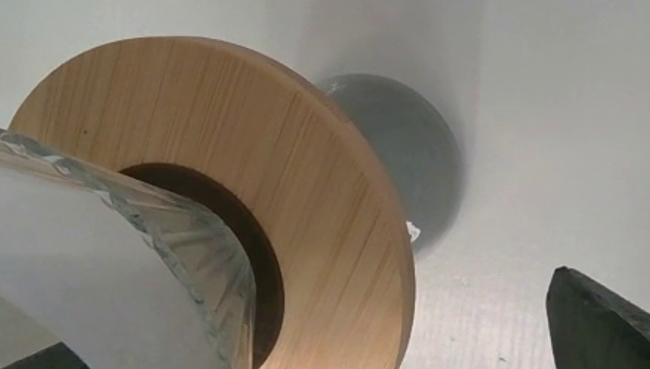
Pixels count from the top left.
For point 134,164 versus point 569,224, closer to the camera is point 134,164.
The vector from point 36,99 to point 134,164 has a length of 3.2 centimetres.
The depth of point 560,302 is 13.4 centimetres.
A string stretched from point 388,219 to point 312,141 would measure 2.4 centimetres.
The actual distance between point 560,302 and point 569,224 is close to 13.9 centimetres.
